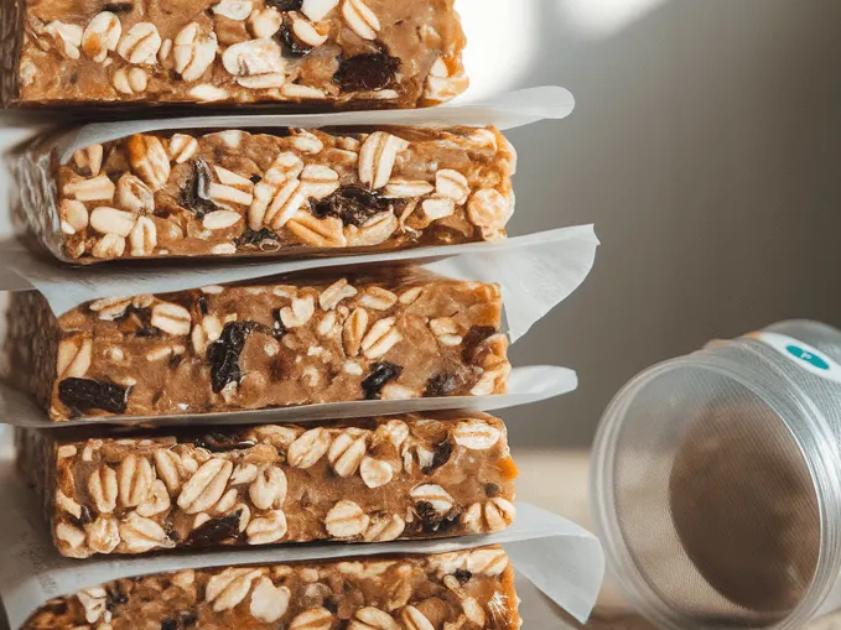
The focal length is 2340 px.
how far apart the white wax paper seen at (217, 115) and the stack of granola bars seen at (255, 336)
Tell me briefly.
3.6 centimetres
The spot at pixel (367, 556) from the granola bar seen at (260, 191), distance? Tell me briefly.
Roughly 6.1 centimetres in a straight line.
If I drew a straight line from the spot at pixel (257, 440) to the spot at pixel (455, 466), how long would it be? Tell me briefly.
Approximately 3.2 centimetres.
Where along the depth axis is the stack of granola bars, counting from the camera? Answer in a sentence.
I'd say 37.0 centimetres.
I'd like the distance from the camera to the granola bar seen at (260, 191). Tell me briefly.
Around 36.8 centimetres.
